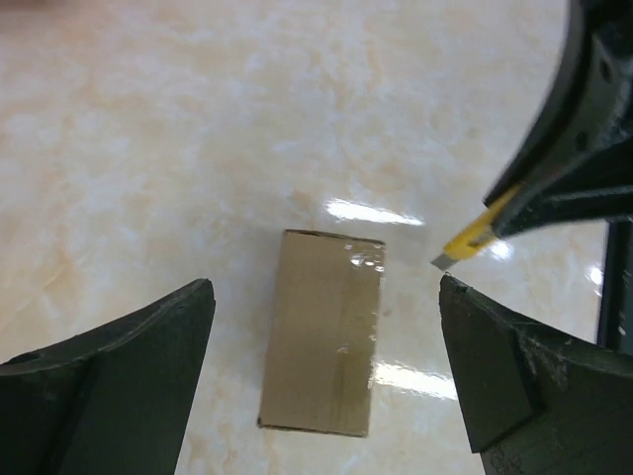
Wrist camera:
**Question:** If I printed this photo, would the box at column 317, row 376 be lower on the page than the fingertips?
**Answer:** yes

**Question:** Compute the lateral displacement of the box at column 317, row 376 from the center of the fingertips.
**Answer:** 3 millimetres left

